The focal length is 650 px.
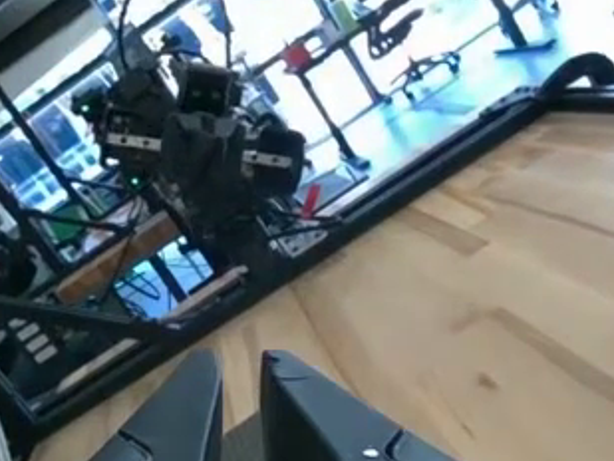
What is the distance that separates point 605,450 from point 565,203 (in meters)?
0.29

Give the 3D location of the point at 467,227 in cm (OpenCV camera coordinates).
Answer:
(14.4, -0.1, 63.5)

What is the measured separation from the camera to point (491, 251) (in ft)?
1.87

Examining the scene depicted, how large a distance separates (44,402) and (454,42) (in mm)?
3975

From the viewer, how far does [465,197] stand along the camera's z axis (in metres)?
0.70

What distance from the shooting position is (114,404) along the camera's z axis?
72.3 cm

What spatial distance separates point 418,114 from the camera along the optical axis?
13.663 feet

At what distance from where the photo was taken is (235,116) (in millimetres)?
612

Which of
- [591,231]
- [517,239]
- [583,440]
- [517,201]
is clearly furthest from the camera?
[517,201]

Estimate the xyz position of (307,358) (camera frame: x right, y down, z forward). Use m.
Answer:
(-0.002, 0.113, 0.571)

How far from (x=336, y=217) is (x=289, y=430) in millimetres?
716

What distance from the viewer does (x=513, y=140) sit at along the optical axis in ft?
2.55

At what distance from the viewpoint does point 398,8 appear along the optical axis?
419.7 centimetres

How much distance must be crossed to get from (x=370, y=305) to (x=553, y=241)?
0.516 ft

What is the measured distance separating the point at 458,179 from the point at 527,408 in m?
0.42

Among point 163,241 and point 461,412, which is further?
point 163,241

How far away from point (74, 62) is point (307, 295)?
11.555 feet

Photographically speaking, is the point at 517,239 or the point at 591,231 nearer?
the point at 591,231

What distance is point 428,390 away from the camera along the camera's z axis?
0.44 m

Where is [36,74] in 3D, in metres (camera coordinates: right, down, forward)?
(-1.601, -0.932, 3.692)

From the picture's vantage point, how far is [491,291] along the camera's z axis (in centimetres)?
51.0

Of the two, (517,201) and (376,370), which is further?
(517,201)

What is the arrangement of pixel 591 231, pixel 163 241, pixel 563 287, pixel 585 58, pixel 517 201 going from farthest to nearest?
pixel 163 241 > pixel 585 58 > pixel 517 201 > pixel 591 231 > pixel 563 287
